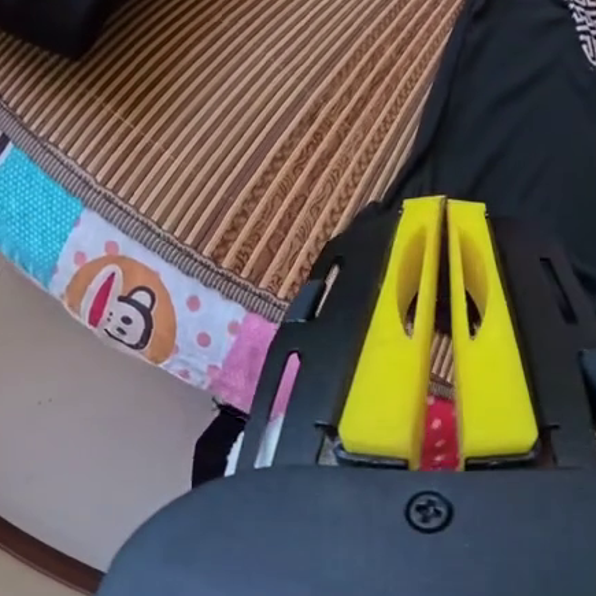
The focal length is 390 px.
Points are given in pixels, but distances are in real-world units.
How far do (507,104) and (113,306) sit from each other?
16.65 inches

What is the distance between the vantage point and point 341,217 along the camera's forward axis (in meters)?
0.29

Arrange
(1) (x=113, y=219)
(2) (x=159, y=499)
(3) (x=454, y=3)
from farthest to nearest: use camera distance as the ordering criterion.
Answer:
(2) (x=159, y=499)
(3) (x=454, y=3)
(1) (x=113, y=219)

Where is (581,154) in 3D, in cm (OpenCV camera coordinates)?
(35.7, -17.8, 37.5)

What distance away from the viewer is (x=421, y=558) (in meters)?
0.05

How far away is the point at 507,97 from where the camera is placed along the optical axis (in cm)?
34.5

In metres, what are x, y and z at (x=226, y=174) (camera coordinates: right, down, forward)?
(-0.052, -0.082, 0.265)

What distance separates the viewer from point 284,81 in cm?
27.5

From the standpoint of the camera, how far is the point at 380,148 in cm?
30.6

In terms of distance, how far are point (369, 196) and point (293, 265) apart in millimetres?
86

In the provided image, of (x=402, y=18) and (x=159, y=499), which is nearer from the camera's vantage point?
(x=402, y=18)

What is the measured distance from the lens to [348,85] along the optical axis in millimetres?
295

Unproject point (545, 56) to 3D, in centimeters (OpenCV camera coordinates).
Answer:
(30.8, -31.4, 36.2)

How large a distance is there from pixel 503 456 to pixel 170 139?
0.861 ft

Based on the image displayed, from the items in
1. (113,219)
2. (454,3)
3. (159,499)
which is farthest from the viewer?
(159,499)

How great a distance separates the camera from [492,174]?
33.7cm

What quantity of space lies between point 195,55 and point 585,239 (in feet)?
1.51

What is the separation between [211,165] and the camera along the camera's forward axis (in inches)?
10.24

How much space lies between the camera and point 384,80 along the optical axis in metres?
0.31

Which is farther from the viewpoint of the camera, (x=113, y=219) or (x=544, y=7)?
(x=544, y=7)

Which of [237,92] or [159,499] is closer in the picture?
[237,92]

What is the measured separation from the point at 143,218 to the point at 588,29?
0.68 meters

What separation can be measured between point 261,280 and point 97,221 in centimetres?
11.6
